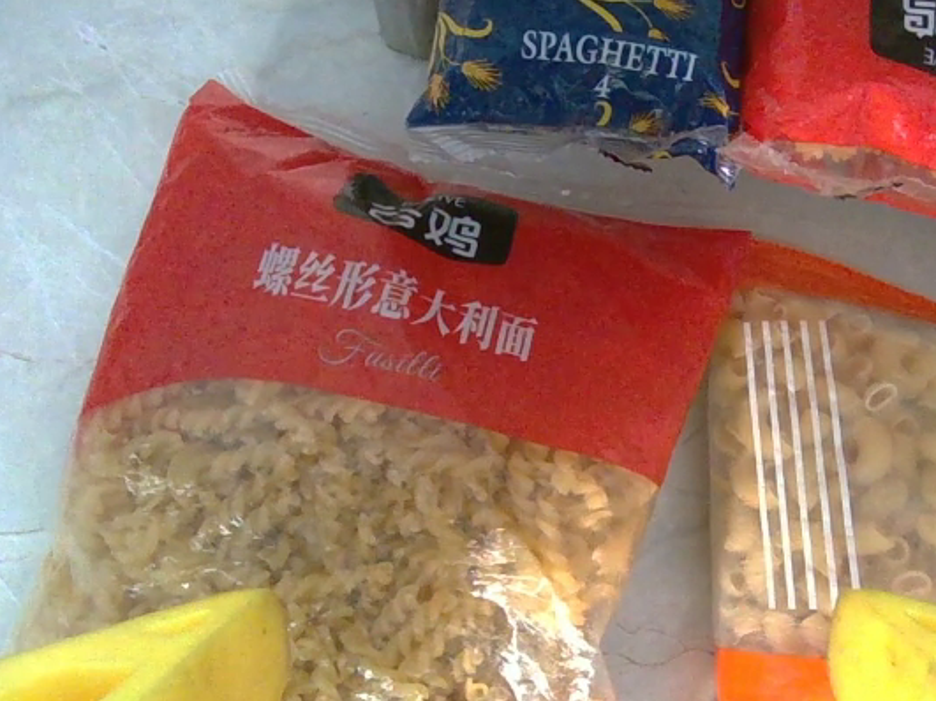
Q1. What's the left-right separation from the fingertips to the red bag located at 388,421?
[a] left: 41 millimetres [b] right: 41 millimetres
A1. a

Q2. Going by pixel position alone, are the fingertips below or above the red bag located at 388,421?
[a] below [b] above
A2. a

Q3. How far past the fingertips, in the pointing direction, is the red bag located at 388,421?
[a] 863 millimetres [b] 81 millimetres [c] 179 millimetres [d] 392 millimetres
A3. b

